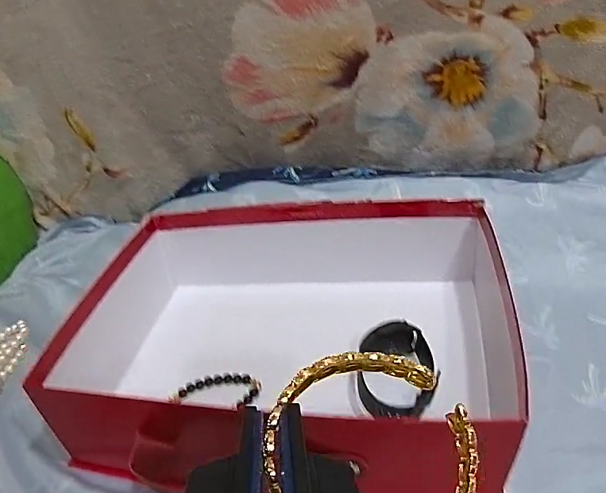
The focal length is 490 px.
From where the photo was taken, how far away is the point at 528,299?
1.438 feet

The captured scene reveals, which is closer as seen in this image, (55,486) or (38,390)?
(38,390)

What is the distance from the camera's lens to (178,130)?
60.2cm

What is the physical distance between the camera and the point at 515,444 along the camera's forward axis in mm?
233

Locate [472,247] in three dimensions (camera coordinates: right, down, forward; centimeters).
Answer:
(16.0, -0.1, 44.8)

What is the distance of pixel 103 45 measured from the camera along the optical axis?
20.64 inches

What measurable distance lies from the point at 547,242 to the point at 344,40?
30.2cm

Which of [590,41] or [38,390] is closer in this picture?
[38,390]

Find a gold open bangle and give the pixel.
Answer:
(350,367)

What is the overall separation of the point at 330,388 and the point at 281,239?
164 millimetres

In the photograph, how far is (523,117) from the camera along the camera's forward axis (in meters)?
0.531

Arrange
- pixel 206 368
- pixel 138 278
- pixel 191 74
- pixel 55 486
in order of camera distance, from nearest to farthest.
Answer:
pixel 55 486 → pixel 206 368 → pixel 138 278 → pixel 191 74

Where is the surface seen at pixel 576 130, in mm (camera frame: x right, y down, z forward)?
(331, -148, 522)

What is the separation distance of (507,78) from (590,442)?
385mm

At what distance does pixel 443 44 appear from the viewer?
1.587 feet

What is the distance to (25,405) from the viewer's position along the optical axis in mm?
401

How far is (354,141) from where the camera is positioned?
592 mm
